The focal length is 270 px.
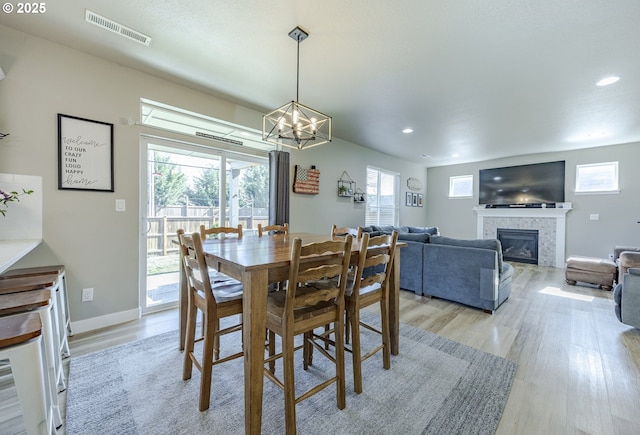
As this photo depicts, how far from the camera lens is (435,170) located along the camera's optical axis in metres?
7.81

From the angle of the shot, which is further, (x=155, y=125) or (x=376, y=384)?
(x=155, y=125)

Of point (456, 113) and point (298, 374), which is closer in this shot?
point (298, 374)

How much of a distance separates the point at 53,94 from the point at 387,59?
118 inches

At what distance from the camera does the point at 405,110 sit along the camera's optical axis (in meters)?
3.63

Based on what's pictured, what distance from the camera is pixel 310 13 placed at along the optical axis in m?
1.88

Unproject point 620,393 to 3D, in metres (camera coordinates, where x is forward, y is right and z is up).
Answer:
(1.74, 1.97, -1.15)

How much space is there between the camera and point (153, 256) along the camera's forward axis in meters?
3.12

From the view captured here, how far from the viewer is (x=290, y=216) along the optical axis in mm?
4242

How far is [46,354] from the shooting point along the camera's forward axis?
55.5 inches

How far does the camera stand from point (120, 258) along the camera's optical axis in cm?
273

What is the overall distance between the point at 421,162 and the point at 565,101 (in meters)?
3.98

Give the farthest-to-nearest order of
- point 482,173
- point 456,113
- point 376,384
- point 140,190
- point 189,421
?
point 482,173 > point 456,113 > point 140,190 > point 376,384 > point 189,421

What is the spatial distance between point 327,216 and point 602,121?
4361 millimetres

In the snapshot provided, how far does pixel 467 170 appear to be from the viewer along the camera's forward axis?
7160 mm

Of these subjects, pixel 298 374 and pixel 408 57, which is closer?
pixel 298 374

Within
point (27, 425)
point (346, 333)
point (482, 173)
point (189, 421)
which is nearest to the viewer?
point (27, 425)

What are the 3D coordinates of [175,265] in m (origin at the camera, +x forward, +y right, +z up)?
(3.41, -1.86, -0.62)

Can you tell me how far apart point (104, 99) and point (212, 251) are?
214cm

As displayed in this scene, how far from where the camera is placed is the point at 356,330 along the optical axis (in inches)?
65.9

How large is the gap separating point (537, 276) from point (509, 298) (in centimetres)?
196

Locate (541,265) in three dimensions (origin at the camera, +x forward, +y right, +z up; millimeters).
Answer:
(5980, 4998, -1083)

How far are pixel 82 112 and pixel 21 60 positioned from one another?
498 mm
